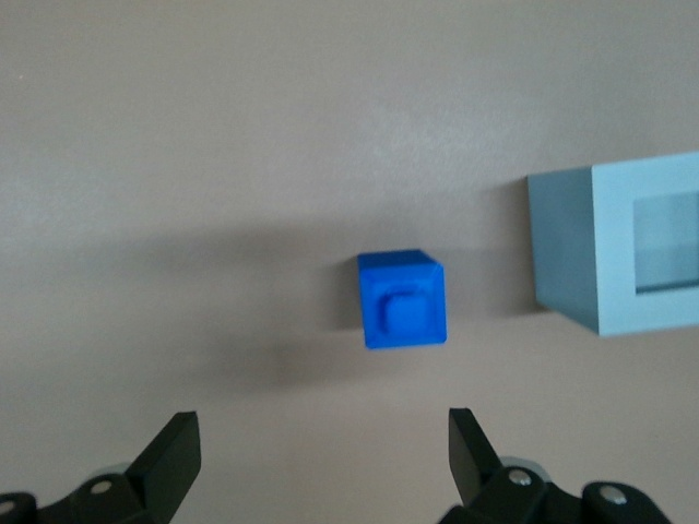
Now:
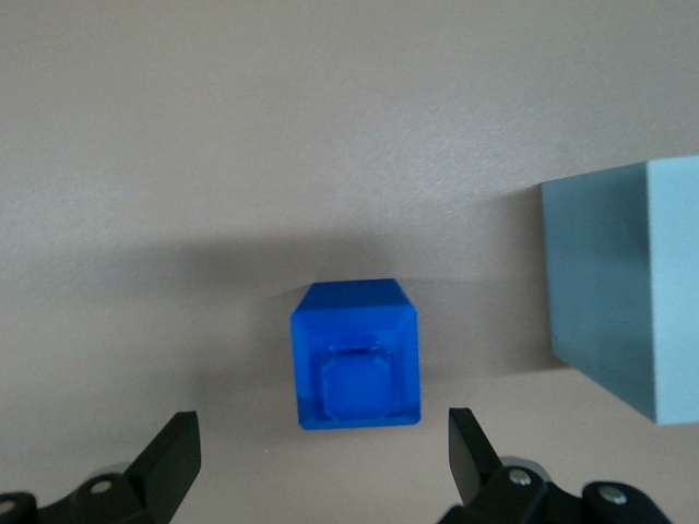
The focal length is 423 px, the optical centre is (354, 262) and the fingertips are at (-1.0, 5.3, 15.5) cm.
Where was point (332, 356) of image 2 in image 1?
[390, 298]
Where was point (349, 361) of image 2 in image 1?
[402, 300]
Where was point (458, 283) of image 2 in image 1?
[466, 251]
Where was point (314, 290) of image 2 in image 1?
[366, 257]
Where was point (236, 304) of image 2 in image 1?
[300, 271]
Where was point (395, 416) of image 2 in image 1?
[431, 336]
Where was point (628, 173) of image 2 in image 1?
[581, 174]
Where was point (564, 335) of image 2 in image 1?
[544, 287]
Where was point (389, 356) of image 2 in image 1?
[427, 297]
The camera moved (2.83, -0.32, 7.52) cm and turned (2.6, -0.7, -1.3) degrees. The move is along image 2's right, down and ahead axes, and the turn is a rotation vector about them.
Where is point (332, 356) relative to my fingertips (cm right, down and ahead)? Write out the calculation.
Same point in image 1: (390, 298)
Lens distortion: small
Corrected for the turn = (390, 298) rotated by (-2.6, 0.7, 1.3) degrees = (394, 318)
Disparity in x = 394 − 332 = 62 px
Pixels from centre = 394 − 354 = 40 px
Depth = (focal length × move right − pixels from centre × move ahead) ÷ disparity = (423 × 2.83 − 40 × 7.52) ÷ 62 = (1197.09 − 300.8) ÷ 62 = 896.29 ÷ 62 = 14.5 cm
Right of the camera = (x − centre x) × depth ÷ focal length = (332 − 354) × 14.5 ÷ 423 = -0.8 cm
Down from the camera = (y − centre y) × depth ÷ focal length = (356 − 262) × 14.5 ÷ 423 = 3.2 cm
Offset = (right, down, depth) − fingertips = (-0.8, 3.2, 14.5) − (-1.0, 5.3, 15.5) = (0.2, -2.1, -1.0) cm
Between the fingers? no
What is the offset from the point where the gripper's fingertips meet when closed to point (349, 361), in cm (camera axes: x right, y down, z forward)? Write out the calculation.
Same point in image 1: (402, 300)
Lens distortion: small
Corrected for the turn = (402, 300) rotated by (-2.6, 0.7, 1.3) degrees = (406, 321)
Disparity in x = 406 − 349 = 57 px
Pixels from centre = 406 − 354 = 52 px
Depth = (focal length × move right − pixels from centre × move ahead) ÷ disparity = (423 × 2.83 − 52 × 7.52) ÷ 57 = (1197.09 − 391.04) ÷ 57 = 806.05 ÷ 57 = 14.1 cm
Right of the camera = (x − centre x) × depth ÷ focal length = (349 − 354) × 14.1 ÷ 423 = -0.2 cm
Down from the camera = (y − centre y) × depth ÷ focal length = (361 − 262) × 14.1 ÷ 423 = 3.3 cm
Offset = (right, down, depth) − fingertips = (-0.2, 3.3, 14.1) − (-1.0, 5.3, 15.5) = (0.8, -2.0, -1.4) cm
Between the fingers? no
